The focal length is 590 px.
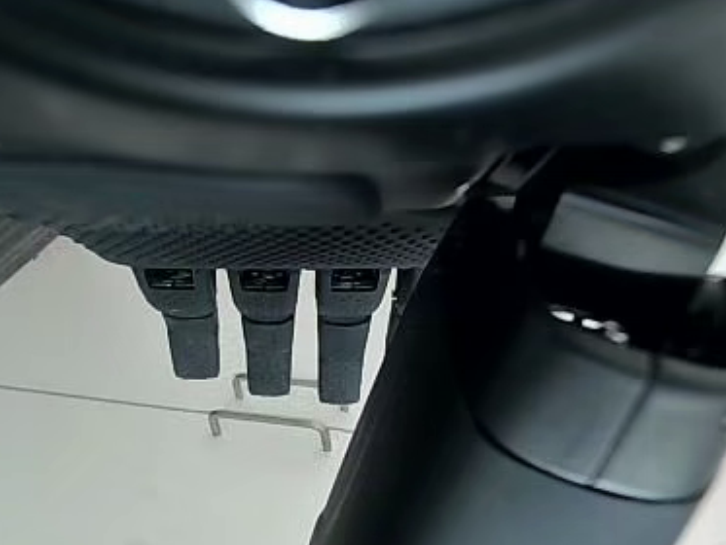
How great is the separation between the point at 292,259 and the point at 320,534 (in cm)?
5.4

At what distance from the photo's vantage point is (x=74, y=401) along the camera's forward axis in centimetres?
60.0

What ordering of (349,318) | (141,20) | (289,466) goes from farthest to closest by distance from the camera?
(289,466) → (349,318) → (141,20)

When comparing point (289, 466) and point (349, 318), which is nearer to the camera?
point (349, 318)

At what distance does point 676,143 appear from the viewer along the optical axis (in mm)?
58

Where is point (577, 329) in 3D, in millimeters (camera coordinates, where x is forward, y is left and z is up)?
(53, -19, -5)

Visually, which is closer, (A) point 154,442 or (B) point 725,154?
(B) point 725,154

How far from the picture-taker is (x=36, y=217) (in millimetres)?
62

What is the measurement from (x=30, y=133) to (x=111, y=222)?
17 millimetres

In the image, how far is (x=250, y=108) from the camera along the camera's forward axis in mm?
50

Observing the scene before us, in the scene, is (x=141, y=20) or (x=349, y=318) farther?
(x=349, y=318)

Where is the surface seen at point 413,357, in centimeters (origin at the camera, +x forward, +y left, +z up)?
(6.3, -0.5, -0.9)

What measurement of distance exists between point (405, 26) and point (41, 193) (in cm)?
3.6

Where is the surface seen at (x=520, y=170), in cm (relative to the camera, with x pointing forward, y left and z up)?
(6.3, -1.5, 1.0)

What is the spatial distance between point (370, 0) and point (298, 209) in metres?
0.02

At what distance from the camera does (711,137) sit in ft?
0.19

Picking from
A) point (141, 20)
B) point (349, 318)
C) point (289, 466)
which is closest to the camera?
point (141, 20)

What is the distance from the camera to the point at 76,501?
49.1 centimetres

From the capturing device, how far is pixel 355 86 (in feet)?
0.16

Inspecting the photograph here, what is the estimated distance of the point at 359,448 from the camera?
68 millimetres

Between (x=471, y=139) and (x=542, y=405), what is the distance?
0.02 meters

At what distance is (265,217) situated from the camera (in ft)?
0.21

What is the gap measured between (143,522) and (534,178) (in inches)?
20.02
